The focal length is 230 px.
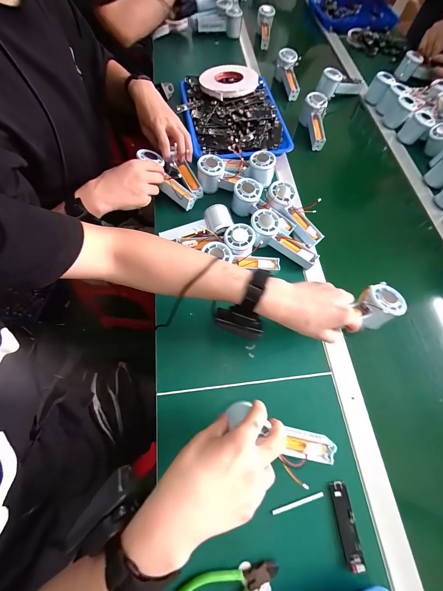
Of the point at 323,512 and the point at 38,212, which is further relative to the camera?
the point at 323,512

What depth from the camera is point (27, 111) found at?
0.348 meters

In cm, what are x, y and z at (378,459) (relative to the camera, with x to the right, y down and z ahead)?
(23.6, 24.7, 34.8)

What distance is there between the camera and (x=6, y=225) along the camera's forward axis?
0.214 m

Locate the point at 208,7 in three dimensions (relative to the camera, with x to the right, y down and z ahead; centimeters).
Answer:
(-4.8, -102.9, 82.5)

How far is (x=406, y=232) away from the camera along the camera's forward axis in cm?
66.9

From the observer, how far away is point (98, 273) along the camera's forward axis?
11.61 inches

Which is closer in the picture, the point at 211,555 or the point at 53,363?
the point at 211,555

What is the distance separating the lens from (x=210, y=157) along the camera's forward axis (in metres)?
0.507

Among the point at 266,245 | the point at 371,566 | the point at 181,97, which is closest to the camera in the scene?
the point at 371,566

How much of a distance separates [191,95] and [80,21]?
0.269 meters

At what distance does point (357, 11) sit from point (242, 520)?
5.698ft

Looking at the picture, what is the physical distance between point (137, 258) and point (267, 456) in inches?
10.55

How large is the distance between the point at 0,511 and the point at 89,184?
1.475 ft

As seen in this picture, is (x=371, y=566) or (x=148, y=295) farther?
(x=148, y=295)

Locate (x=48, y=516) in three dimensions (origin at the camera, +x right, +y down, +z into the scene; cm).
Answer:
(-23.7, 30.2, 31.6)

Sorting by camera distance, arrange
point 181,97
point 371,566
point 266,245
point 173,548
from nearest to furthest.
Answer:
point 173,548 → point 371,566 → point 266,245 → point 181,97

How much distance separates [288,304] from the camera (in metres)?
0.303

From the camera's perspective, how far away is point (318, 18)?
3.719 ft

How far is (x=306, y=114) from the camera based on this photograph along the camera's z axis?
64.4cm

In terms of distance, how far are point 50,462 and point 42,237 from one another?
297 mm

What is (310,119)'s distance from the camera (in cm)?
64.1

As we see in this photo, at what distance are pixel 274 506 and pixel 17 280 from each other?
43.0 centimetres
